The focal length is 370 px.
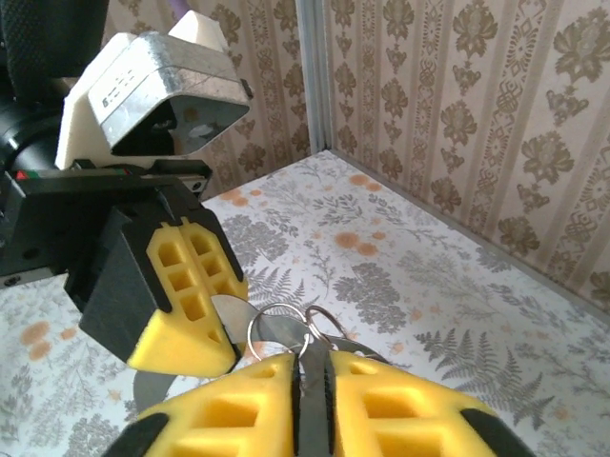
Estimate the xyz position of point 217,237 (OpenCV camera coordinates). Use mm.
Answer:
(-42, 4, 176)

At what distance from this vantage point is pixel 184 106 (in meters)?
0.121

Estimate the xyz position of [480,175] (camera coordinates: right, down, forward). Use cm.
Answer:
(27.3, -8.3, 58.4)

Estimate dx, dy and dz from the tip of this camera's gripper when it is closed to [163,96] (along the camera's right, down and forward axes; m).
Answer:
(-0.044, -0.075, 0.018)

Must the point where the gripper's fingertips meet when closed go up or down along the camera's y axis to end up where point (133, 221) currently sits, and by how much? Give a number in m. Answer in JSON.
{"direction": "up", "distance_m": 0.038}

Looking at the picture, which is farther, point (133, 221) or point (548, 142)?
point (548, 142)

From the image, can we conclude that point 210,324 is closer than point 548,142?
Yes

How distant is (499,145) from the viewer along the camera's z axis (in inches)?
20.97

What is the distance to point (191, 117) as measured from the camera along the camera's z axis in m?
0.132

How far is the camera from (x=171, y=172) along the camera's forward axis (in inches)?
7.45

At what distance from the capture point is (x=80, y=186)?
0.137m

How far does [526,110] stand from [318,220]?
1.178 ft

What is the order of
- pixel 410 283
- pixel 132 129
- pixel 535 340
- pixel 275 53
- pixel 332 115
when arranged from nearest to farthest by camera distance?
pixel 132 129, pixel 535 340, pixel 410 283, pixel 275 53, pixel 332 115

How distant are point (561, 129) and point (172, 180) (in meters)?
0.478

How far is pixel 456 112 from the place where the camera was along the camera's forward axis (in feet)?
1.882

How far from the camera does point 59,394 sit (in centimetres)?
46.7

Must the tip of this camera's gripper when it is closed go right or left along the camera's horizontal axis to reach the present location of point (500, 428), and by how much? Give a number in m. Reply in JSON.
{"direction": "right", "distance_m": 0.029}

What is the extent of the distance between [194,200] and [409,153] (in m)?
0.593

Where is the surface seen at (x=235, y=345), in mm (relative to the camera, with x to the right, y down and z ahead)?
(-30, 48, 154)

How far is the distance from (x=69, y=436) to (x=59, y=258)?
39.5cm

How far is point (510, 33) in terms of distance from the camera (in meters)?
0.458

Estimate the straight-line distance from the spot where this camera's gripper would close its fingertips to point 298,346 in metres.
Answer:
0.045

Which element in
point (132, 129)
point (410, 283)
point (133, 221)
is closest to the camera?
point (132, 129)

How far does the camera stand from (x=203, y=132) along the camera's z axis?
14.9 centimetres

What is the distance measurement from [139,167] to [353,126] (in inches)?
27.35

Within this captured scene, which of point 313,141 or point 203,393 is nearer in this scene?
point 203,393

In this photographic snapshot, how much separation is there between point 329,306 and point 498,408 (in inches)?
9.27
